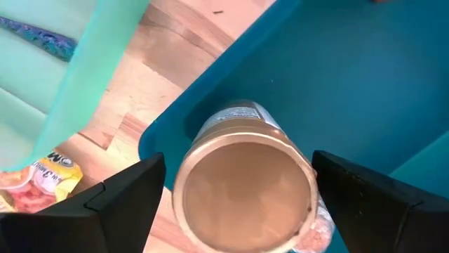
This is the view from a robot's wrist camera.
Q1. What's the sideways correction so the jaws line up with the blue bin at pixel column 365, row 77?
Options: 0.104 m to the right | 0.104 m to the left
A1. 0.104 m to the right

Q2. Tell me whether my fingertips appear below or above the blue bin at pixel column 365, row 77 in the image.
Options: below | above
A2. below

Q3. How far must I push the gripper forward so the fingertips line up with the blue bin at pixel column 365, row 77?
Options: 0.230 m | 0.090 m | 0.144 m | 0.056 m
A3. 0.090 m

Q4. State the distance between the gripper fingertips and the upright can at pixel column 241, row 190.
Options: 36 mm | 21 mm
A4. 21 mm

